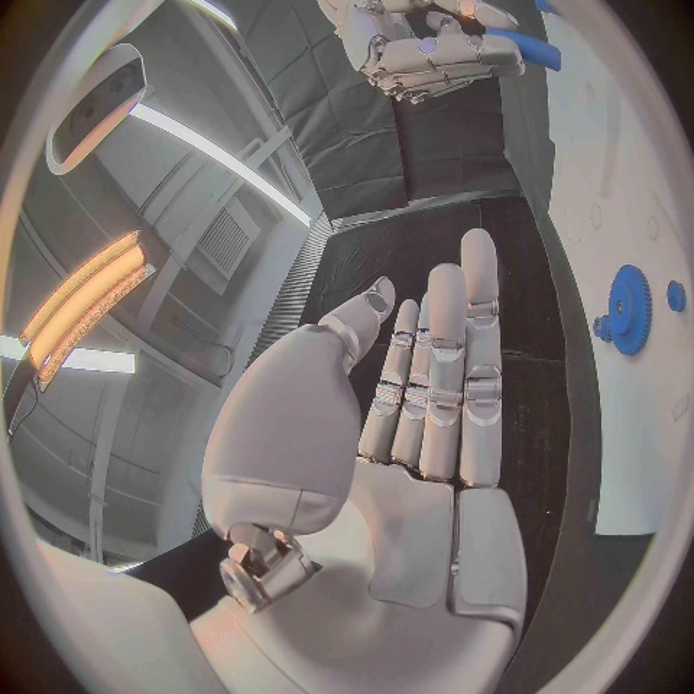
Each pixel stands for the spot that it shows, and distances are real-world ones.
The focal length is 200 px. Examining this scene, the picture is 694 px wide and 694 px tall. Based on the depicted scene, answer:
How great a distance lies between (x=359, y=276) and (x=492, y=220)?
783mm

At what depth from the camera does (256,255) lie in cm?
165.2

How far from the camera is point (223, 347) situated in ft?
4.61

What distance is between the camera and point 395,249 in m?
1.02

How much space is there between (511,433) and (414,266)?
72.0cm

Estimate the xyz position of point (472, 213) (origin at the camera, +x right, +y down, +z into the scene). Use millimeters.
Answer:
(680, -609, 883)

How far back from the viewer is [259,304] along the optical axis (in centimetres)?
162.1

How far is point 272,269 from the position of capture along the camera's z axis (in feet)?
5.76

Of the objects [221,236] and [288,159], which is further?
[288,159]

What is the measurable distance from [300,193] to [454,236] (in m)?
1.96

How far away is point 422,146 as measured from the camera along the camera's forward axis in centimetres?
83.1

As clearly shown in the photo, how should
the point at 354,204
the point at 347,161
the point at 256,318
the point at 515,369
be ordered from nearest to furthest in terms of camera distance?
the point at 515,369 < the point at 347,161 < the point at 354,204 < the point at 256,318

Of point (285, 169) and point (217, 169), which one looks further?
point (285, 169)

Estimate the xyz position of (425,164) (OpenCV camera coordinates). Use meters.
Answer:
(0.436, -0.859, 0.905)

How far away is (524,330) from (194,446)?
2.05 meters

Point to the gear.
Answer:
[631, 307]

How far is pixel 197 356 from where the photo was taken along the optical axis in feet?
4.11

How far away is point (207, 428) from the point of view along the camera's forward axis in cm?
123.8
